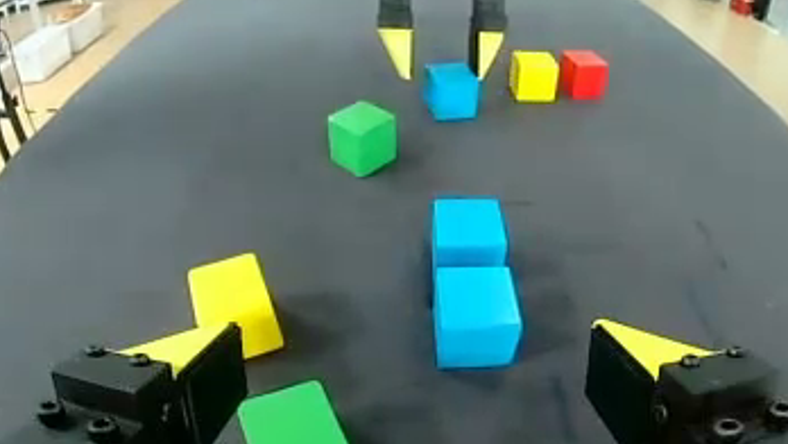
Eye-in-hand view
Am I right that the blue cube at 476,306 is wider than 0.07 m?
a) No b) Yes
a)
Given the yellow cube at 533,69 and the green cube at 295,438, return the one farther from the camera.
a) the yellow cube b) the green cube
a)
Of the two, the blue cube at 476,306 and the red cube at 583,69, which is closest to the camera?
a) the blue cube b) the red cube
a)
